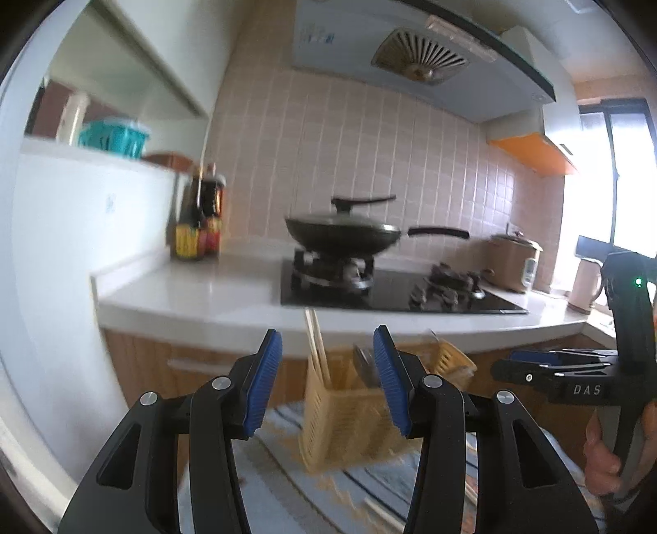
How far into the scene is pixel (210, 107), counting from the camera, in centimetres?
around 69 centimetres
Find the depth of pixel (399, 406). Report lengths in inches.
around 3 inches
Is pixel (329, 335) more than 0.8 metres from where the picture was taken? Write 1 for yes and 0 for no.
0
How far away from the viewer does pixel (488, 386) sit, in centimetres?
around 52 centimetres
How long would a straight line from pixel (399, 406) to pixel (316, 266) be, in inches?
around 24 inches
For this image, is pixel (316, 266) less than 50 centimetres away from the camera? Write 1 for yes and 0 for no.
0
